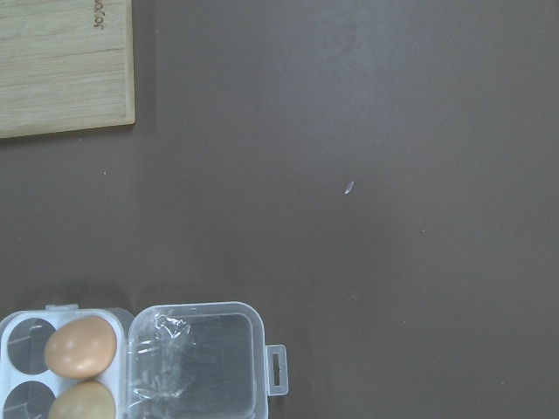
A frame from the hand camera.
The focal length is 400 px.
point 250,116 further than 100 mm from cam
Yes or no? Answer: yes
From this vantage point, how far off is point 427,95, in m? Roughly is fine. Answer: approximately 0.35 m
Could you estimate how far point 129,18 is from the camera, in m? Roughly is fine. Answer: approximately 0.37 m
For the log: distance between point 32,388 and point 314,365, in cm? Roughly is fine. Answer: approximately 22 cm
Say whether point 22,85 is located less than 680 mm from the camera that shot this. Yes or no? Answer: yes
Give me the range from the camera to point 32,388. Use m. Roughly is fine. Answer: approximately 0.31 m
